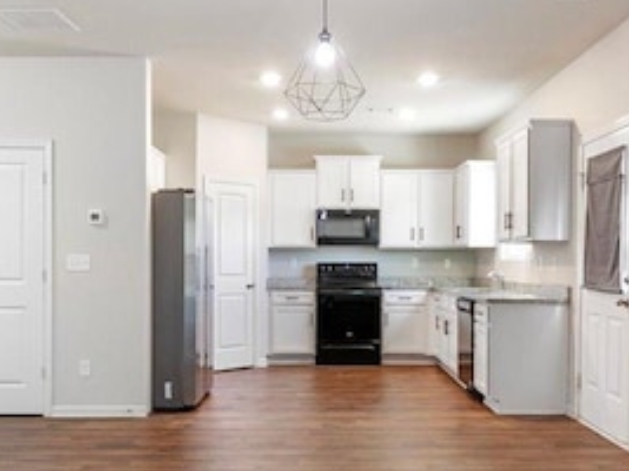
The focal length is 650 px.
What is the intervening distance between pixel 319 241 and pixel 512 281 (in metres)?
2.33

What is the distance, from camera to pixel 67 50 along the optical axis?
4923 millimetres

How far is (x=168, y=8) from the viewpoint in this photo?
4090 millimetres

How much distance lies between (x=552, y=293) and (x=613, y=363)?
1.13m

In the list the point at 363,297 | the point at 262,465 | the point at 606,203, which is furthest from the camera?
the point at 363,297

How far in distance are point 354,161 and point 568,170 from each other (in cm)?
301

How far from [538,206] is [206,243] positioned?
2.88 metres

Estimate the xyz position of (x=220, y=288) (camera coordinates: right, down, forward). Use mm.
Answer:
(-1038, 600, 7115)

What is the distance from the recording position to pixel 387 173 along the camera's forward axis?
788cm

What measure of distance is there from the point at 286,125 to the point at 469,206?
233cm

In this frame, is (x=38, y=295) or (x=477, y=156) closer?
(x=38, y=295)

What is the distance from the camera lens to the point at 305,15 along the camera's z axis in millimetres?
4174

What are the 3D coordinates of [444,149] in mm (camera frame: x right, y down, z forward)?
(1621, -1055, 8198)

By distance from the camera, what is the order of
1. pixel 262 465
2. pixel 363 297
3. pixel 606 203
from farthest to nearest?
pixel 363 297 → pixel 606 203 → pixel 262 465

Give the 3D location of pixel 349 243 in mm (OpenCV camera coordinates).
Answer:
(426, 119, 7850)

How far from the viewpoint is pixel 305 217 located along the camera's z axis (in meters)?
7.82

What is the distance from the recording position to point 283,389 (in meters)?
6.05

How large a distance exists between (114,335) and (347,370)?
2.94 m

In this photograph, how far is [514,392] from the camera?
505 cm

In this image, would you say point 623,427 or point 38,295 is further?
point 38,295

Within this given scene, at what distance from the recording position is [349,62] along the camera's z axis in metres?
5.11

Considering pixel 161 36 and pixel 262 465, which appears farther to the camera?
pixel 161 36

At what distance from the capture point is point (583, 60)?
496 centimetres
